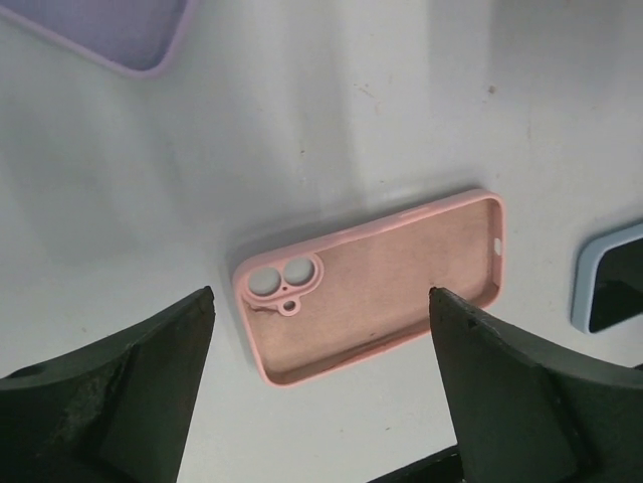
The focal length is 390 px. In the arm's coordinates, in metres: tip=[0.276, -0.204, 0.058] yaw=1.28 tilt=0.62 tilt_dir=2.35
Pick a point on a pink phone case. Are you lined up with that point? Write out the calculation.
Pink phone case: pixel (363, 304)
Spot straight below the gripper: (291, 251)
Gap right in the picture: about 0.039 m
Gap up in the picture: about -0.037 m
Picture right, in the arm's axes = (cos(yaw), sin(yaw)) = (cos(1.28), sin(1.28)) = (0.287, 0.958)
Picture up, in the arm's axes = (-sin(yaw), cos(yaw)) = (-0.958, 0.287)
Move = gap right * picture right + gap up * picture up = 0.039 * (0.287, 0.958) + (-0.037) * (-0.958, 0.287) = (0.047, 0.027) m
New position = tip + move = (0.276, -0.204) + (0.047, 0.027) = (0.323, -0.177) m
Distance to move = sqrt(0.047^2 + 0.027^2) = 0.054 m
Lined up (within 0.02 m)? 0.054 >= 0.02, so no
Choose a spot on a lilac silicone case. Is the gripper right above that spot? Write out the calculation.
Lilac silicone case: pixel (131, 35)
Spot straight below the gripper: (291, 251)
Gap right in the picture: about -0.056 m
Gap up in the picture: about 0.091 m
Picture right, in the arm's axes = (cos(yaw), sin(yaw)) = (cos(1.28), sin(1.28)) = (0.287, 0.958)
Picture up, in the arm's axes = (-sin(yaw), cos(yaw)) = (-0.958, 0.287)
Move = gap right * picture right + gap up * picture up = -0.056 * (0.287, 0.958) + 0.091 * (-0.958, 0.287) = (-0.103, -0.028) m
New position = tip + move = (0.276, -0.204) + (-0.103, -0.028) = (0.173, -0.232) m
Distance to move = sqrt((-0.103)^2 + (-0.028)^2) = 0.107 m
Lined up (within 0.02 m)? 0.107 >= 0.02, so no
